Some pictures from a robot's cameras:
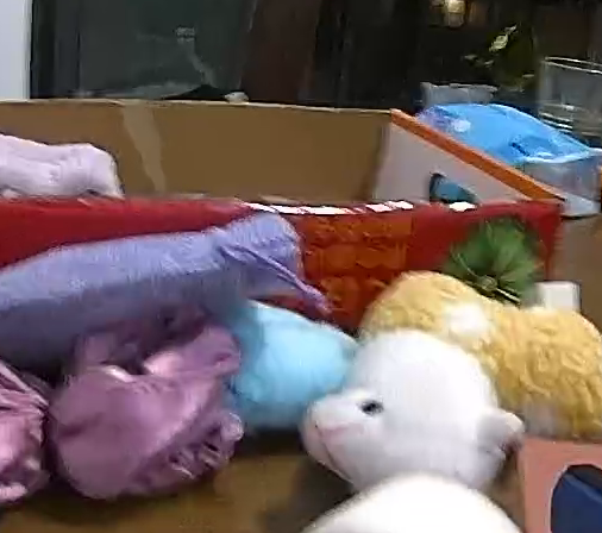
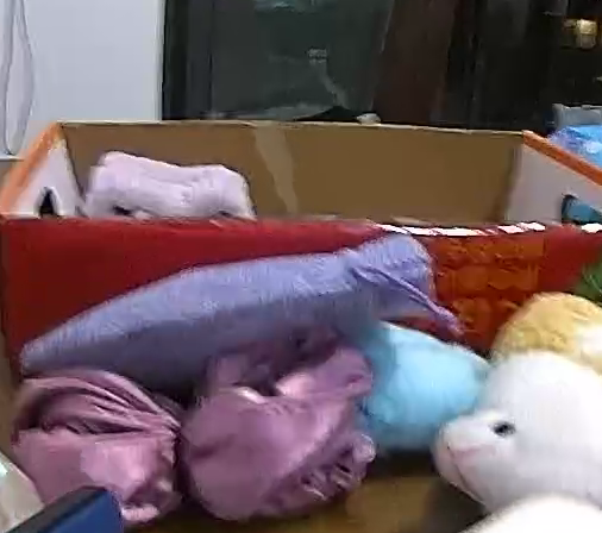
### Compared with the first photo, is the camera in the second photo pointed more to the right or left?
Left

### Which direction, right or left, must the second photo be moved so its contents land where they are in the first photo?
Left

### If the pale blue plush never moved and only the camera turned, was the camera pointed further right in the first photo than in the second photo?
Yes

